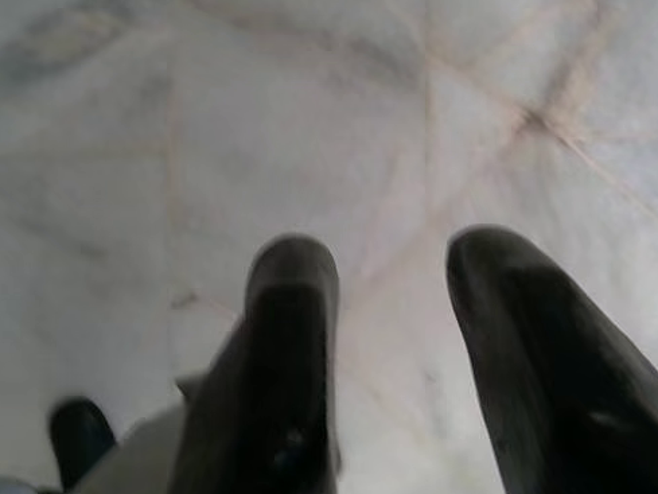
Operator: camera to the point at (112, 27) distance pls
(Unit: mm) Number only.
Robot: 645
Operator: Find the distance between the point at (559, 226) and the camera. (Unit: mm) Number only.
Robot: 626
Operator: Depth to the point at (625, 302), please. (Unit: mm) Number only.
Robot: 627
Operator: Check whether the distance from the camera to the point at (273, 46) exceeds 1000 millimeters.
Robot: no
Operator: How far from the camera would you say the point at (186, 247) is in mm? Number only.
Robot: 643
Operator: depth from camera for the point at (353, 116)
(Unit: mm) Number only.
Robot: 633
